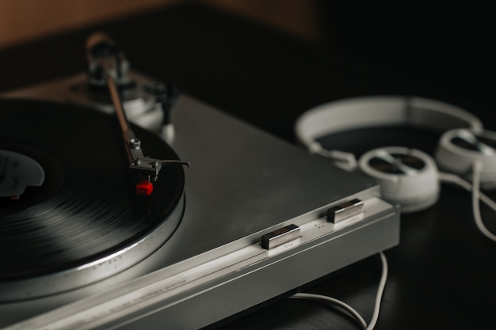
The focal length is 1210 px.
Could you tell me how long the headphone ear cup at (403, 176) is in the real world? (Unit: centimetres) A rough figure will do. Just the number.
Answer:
6
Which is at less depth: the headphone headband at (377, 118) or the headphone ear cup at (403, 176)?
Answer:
headphone ear cup
